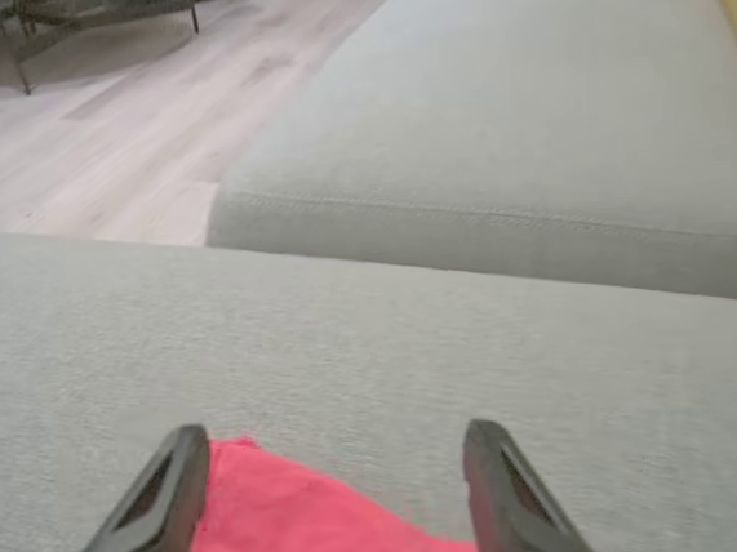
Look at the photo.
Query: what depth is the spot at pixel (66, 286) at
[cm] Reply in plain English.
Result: Its depth is about 43.7 cm.
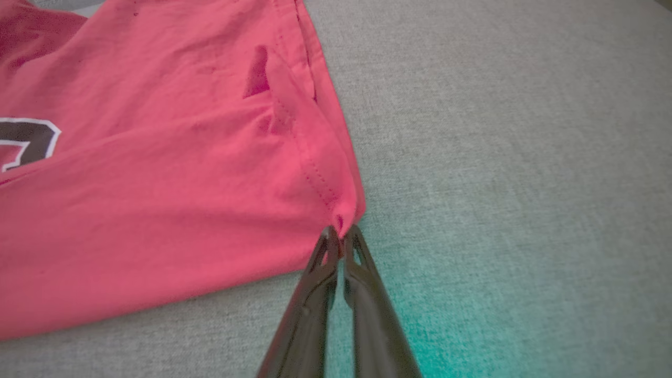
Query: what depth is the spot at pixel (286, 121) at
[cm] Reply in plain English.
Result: Its depth is about 13.2 cm.
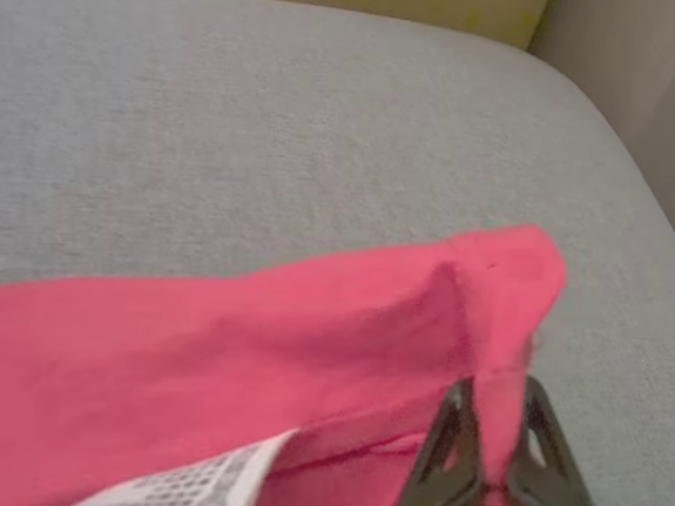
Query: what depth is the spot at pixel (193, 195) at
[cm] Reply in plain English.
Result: Its depth is about 28.2 cm.
